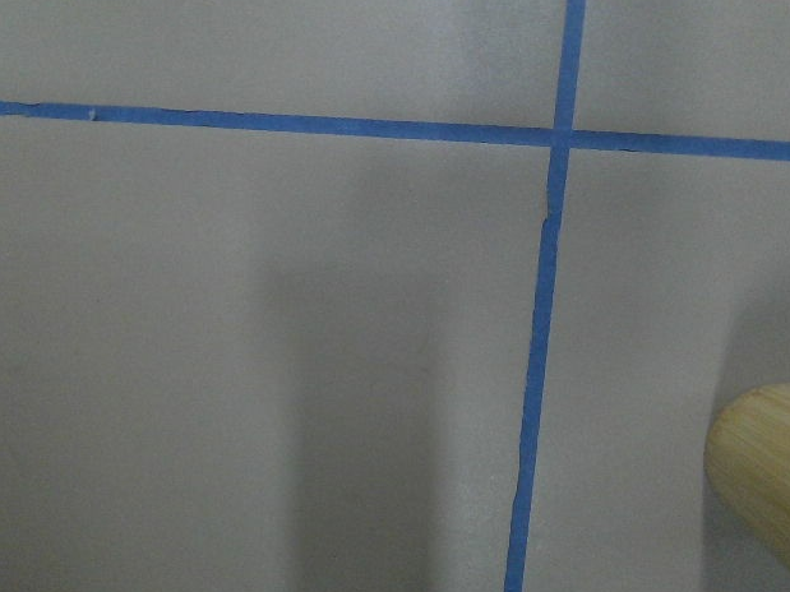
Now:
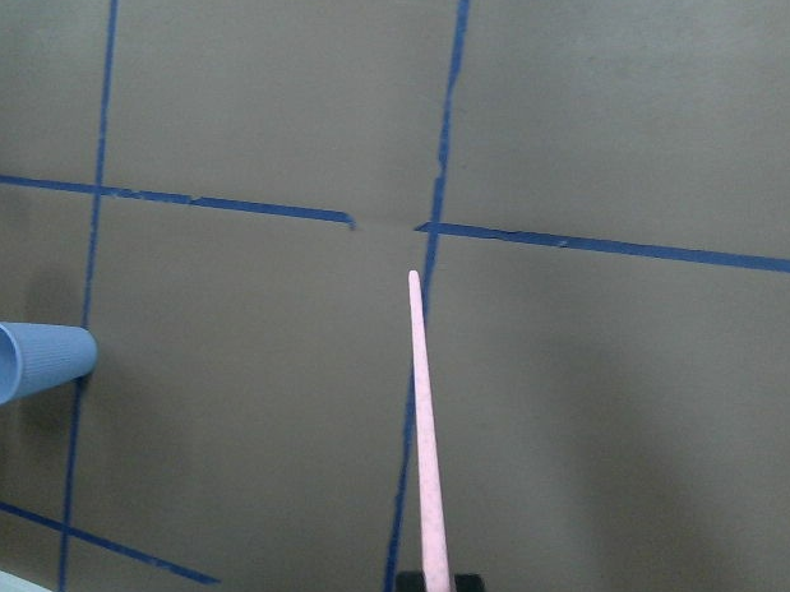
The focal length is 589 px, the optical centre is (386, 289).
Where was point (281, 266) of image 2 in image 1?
out of view
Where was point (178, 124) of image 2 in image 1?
out of view
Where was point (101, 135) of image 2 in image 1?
out of view
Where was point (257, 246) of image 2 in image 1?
out of view
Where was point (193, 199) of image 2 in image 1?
out of view
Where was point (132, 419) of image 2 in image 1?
out of view
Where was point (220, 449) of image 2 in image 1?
out of view
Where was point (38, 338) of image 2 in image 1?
out of view
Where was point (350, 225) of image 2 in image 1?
out of view
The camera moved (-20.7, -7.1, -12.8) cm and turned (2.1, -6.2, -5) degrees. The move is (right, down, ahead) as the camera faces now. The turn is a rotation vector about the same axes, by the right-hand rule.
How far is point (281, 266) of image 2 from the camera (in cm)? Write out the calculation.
In image 1: out of view, so can't triangulate
Estimated depth ≈ 57.4 cm
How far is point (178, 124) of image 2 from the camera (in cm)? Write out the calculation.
In image 1: out of view, so can't triangulate
Estimated depth ≈ 60.9 cm
